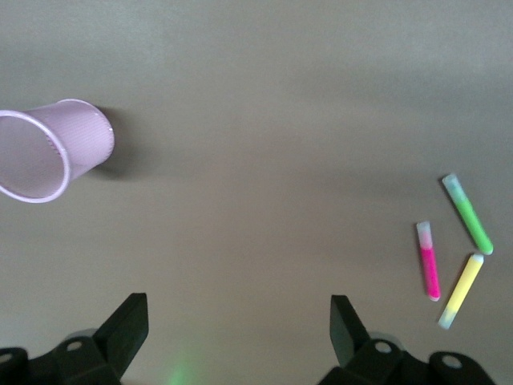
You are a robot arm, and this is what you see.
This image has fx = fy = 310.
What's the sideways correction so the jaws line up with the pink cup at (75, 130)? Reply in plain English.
173 millimeters left to line up with the pink cup at (75, 130).
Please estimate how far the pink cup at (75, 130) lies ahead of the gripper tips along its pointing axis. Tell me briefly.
About 154 millimeters along the axis.
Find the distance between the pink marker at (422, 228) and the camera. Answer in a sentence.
It's about 400 millimeters away.
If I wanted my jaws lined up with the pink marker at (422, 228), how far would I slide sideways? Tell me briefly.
Roughly 222 millimeters right for the pink marker at (422, 228).
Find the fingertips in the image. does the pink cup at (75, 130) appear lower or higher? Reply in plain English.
The pink cup at (75, 130) is higher in the image.
